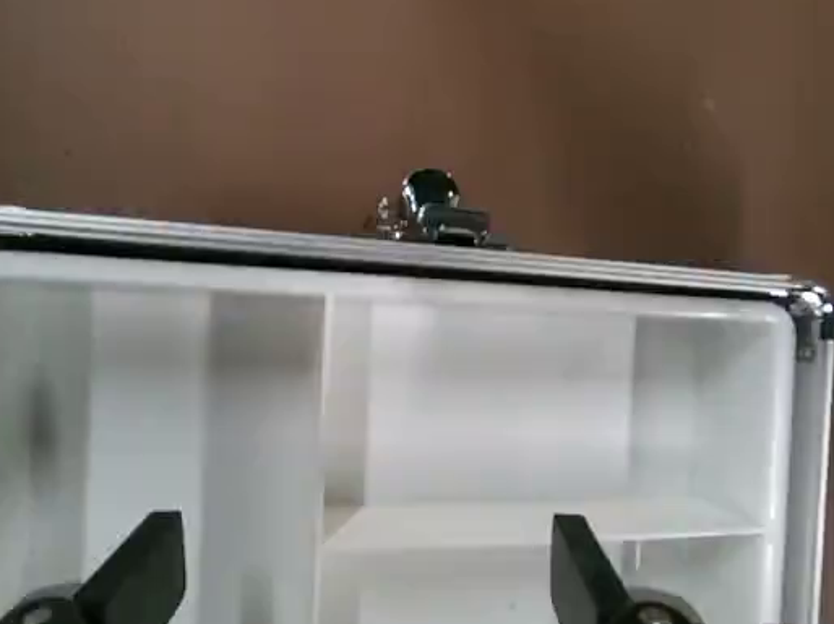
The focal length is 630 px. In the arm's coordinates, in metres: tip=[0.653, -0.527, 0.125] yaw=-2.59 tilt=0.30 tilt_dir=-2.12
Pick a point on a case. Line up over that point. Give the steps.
Case: at (367, 417)
Going straight down, the gripper lands at: (345, 483)
Error right in the image ≈ 0.007 m
Error up in the image ≈ 0.021 m
Image right, in the arm's axes = (cos(yaw), sin(yaw)) = (cos(-2.59), sin(-2.59)) = (-0.852, -0.524)
Image up, in the arm's axes = (-sin(yaw), cos(yaw)) = (0.524, -0.852)
Move = error right × image right + error up × image up = 0.007 × (-0.852, -0.524) + 0.021 × (0.524, -0.852) = (0.005, -0.022) m
Goal = tip + move = (0.653, -0.527) + (0.005, -0.022) = (0.658, -0.549) m
Distance to move = √(0.005² + (-0.022)²) = 0.023 m
Lined up before the move (within 0.02 m)? 0.023 ≥ 0.02, so no
